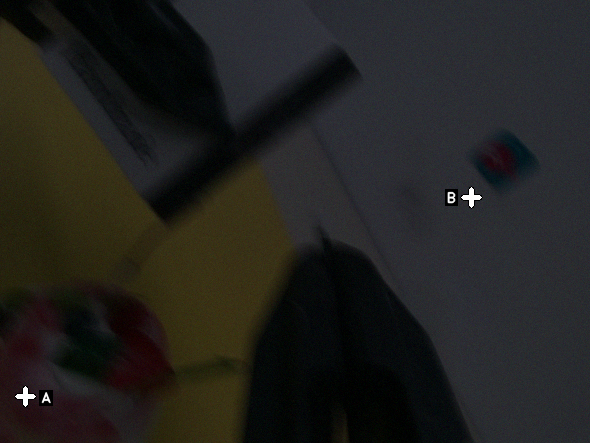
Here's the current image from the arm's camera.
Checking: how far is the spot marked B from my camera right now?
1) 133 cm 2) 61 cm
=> 2) 61 cm
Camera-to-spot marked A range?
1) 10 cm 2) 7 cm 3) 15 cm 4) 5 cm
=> 3) 15 cm
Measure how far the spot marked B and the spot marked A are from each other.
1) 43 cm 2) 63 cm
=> 2) 63 cm
